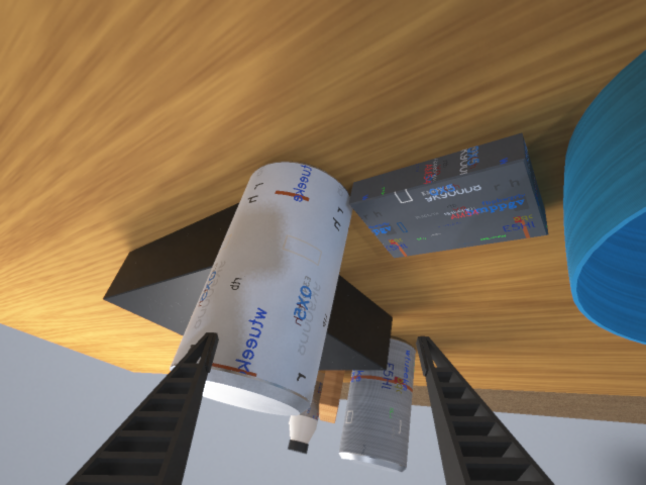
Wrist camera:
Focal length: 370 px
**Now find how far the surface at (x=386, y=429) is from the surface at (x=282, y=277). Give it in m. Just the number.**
0.25

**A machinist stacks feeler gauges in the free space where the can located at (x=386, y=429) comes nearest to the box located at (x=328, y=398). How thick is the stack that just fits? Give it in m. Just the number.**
0.04

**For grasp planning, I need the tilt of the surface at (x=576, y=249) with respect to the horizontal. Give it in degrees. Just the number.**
89

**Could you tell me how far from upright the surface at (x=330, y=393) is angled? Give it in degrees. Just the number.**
0

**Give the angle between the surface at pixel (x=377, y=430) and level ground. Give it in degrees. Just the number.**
90

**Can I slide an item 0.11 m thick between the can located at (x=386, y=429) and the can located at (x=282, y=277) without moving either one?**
yes

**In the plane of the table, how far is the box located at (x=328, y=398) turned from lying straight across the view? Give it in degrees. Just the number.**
90

